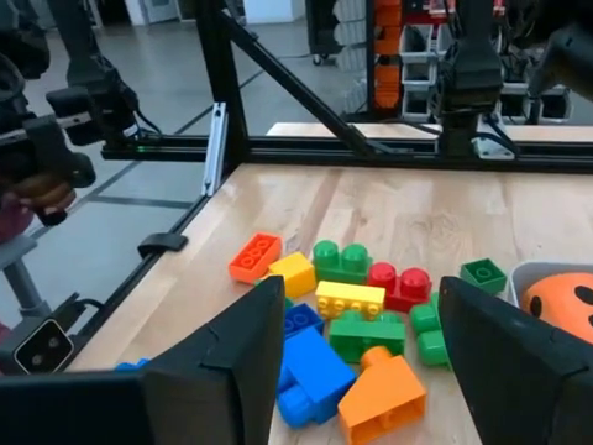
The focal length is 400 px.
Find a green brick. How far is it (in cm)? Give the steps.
Location: (342, 266)
Edge pixels: (313, 259), (369, 265)
Size in pixels = √((369 - 313)² + (265 - 259)²) = 56 px
True size ≈ 6.0 cm
Distance = focal length · true size / size in pixels = 400 · 6.0 / 56 = 42.9 cm
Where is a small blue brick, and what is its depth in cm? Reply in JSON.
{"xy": [318, 377], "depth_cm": 30.1}
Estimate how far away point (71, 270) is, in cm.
185.0
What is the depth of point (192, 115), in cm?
321.3
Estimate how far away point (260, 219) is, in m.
0.544
